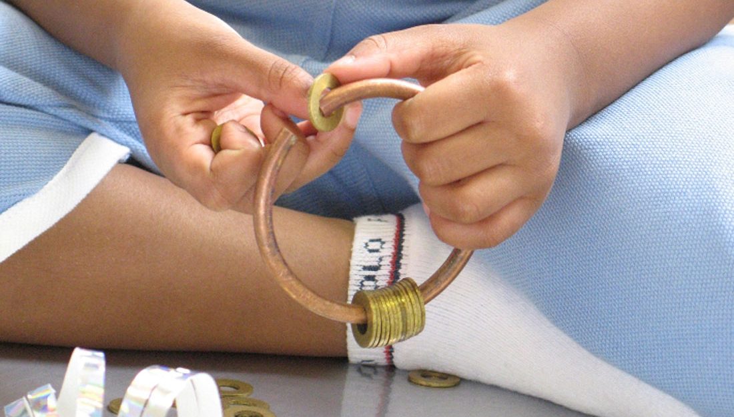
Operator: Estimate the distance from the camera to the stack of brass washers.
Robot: about 492 mm
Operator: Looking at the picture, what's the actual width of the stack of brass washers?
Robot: about 21 mm
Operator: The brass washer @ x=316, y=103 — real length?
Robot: about 19 mm
